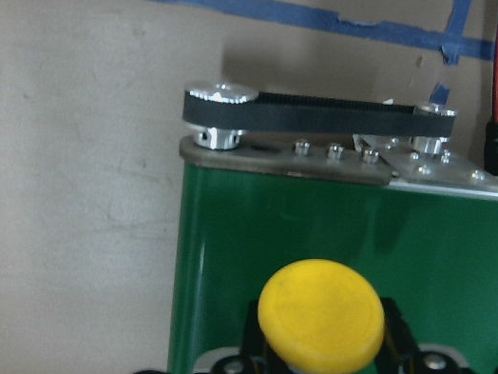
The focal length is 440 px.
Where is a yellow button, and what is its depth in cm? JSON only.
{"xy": [319, 310], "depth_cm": 13.7}
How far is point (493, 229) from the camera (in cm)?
18.7
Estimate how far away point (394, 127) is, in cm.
18.9
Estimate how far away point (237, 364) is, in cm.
11.3
